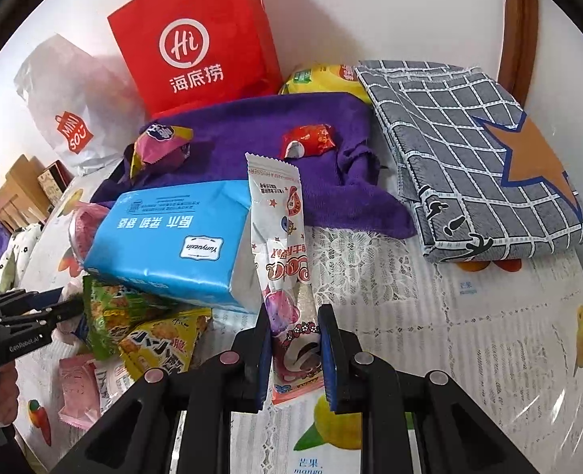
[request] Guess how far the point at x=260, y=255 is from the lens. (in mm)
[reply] about 95 mm
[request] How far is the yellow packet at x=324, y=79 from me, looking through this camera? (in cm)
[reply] about 31.7 cm
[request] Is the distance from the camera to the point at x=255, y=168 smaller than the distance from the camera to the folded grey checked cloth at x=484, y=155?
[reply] yep
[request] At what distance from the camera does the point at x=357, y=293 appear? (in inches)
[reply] about 6.7 in
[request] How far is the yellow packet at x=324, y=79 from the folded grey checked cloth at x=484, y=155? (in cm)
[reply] about 24.6 cm
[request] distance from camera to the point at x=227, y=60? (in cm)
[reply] about 27.4 cm
